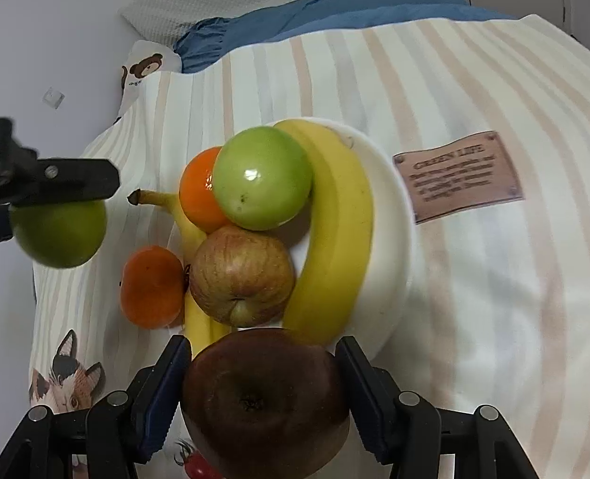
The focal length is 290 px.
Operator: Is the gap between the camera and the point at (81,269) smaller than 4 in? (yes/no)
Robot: No
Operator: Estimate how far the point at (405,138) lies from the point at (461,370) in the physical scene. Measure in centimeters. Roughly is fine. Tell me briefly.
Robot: Straight-line distance, the point at (461,370) to the point at (405,138): 14 cm.
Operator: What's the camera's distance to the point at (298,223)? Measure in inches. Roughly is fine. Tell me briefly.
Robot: Relative to the camera, the point at (298,223) sits at a depth of 7 in.
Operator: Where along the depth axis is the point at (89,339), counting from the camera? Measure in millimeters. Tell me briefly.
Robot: The range from the camera to the point at (89,339) is 223 mm.
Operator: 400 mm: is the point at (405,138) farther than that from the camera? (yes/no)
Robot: No
